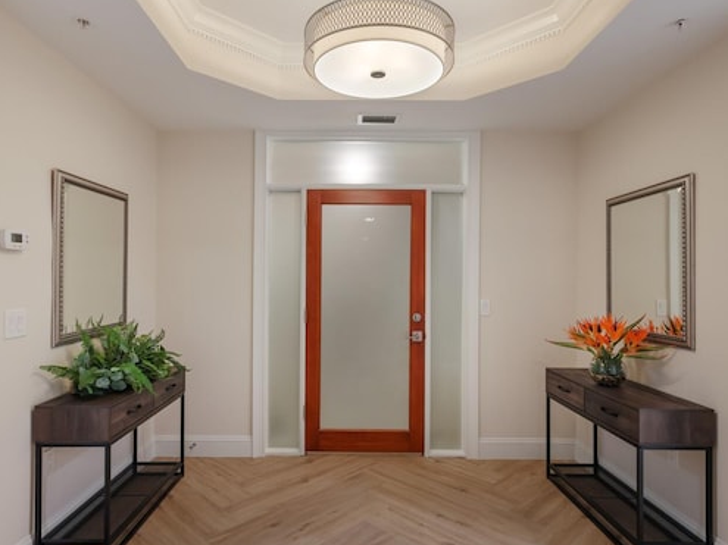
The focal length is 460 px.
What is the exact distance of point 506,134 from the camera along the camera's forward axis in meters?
3.67

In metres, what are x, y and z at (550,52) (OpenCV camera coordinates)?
(1.08, -1.27, 2.71)

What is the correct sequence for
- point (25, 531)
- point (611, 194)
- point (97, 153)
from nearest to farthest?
point (25, 531) < point (97, 153) < point (611, 194)

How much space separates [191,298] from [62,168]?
4.57 ft

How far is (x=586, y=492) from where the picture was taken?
2.92 metres

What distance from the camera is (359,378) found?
11.9 feet

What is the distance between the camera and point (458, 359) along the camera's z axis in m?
3.69

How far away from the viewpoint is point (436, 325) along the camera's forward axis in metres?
3.68

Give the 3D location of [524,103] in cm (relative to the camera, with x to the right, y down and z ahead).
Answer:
(106, -113, 311)

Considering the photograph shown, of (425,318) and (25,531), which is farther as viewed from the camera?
(425,318)

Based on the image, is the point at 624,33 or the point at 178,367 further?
the point at 178,367

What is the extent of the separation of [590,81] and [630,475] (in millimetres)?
2483

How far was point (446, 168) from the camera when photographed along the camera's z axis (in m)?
3.72

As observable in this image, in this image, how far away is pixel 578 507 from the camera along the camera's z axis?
9.23ft

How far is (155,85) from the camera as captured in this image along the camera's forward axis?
2.78 metres

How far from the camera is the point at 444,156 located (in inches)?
146

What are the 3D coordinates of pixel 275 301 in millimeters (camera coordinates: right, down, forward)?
(-714, 239, 3632)

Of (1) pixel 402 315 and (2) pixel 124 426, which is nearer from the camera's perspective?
(2) pixel 124 426

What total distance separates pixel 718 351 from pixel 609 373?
22.6 inches

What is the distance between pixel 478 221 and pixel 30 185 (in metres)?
2.91

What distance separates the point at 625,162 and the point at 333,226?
81.4 inches

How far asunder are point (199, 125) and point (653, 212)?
124 inches

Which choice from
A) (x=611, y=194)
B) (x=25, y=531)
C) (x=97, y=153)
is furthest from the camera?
(x=611, y=194)
